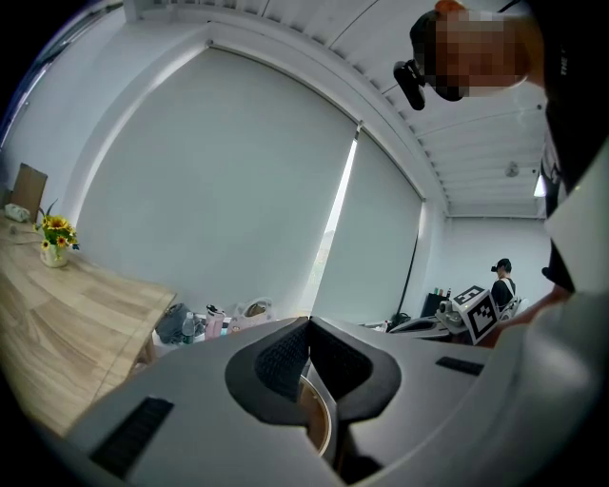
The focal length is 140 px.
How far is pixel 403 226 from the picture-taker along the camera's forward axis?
174.8 cm

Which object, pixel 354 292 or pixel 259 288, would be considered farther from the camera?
pixel 354 292

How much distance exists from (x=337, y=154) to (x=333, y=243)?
2.627 ft

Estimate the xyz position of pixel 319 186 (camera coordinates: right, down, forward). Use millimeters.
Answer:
(90, -456, 1088)

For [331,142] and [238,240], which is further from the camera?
[331,142]

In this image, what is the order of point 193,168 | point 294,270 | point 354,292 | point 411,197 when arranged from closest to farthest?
point 193,168, point 294,270, point 354,292, point 411,197

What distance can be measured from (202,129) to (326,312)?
1.668 metres

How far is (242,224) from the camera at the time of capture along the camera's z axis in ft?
2.770

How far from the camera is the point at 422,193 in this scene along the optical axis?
78.03 inches

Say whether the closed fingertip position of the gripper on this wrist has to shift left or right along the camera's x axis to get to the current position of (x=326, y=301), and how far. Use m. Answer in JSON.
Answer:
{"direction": "right", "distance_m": 0.156}

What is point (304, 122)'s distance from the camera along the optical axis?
975 mm

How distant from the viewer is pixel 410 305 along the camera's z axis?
1.839m

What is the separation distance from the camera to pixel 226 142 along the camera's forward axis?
0.733 m

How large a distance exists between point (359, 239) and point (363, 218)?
214 millimetres

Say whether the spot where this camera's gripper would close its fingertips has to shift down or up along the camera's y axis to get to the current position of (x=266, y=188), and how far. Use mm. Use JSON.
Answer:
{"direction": "up", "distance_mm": 424}

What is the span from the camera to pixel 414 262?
1987 millimetres

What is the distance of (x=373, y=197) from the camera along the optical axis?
4.562 ft

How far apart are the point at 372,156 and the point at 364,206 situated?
0.628 meters

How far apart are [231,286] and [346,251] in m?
0.951

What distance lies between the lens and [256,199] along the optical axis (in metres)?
0.873

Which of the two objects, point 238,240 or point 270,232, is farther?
point 270,232

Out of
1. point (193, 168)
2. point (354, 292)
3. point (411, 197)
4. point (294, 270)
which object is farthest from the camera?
point (411, 197)

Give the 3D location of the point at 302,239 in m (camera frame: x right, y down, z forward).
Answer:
(-0.042, -0.039, 1.056)

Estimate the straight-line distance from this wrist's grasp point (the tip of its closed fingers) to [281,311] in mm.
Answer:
1036

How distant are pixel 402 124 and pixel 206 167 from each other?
80.44 inches

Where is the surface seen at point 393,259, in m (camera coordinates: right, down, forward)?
(1.083, 0.186, 1.660)

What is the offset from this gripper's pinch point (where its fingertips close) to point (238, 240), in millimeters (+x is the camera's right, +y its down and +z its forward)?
(-438, -81, 731)
